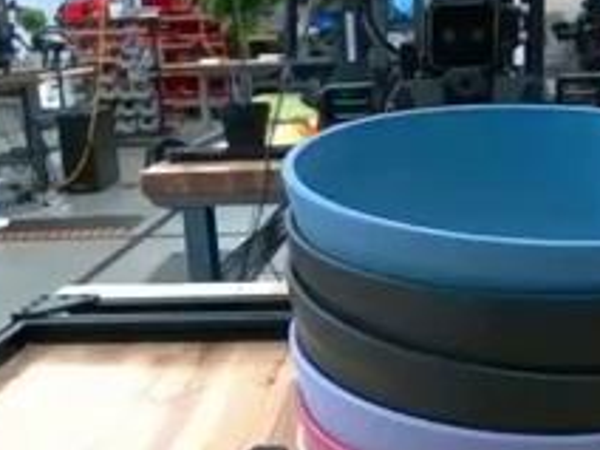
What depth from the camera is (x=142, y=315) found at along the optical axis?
831 millimetres

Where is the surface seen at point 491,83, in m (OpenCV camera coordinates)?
(0.125, -0.091, 0.603)

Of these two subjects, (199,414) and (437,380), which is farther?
(199,414)

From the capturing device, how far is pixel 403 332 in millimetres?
224

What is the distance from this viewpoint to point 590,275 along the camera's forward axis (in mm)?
205

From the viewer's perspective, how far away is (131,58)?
5526 mm

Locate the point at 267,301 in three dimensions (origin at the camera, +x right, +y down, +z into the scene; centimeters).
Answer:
(-2.8, 7.1, 83.6)

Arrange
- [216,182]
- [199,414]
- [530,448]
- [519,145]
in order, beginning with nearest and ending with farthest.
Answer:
[530,448] < [519,145] < [199,414] < [216,182]

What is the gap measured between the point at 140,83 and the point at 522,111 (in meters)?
5.37

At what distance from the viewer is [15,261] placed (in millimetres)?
4326

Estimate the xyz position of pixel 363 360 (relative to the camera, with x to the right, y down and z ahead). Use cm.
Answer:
(1.7, 3.5, 23.6)

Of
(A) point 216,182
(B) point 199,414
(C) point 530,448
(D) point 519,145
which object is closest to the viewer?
(C) point 530,448

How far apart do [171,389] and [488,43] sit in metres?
0.33

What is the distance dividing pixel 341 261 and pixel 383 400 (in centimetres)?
3.8

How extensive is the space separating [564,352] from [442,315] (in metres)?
0.03

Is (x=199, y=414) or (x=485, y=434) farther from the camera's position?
(x=199, y=414)

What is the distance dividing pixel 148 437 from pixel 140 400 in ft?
0.22

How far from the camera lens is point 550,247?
204mm

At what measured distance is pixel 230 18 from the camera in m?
2.14

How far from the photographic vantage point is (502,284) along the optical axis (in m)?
0.21

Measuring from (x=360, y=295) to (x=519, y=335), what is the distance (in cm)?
4.2

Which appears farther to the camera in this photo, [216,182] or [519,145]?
[216,182]

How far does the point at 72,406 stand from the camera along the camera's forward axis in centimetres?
66.3
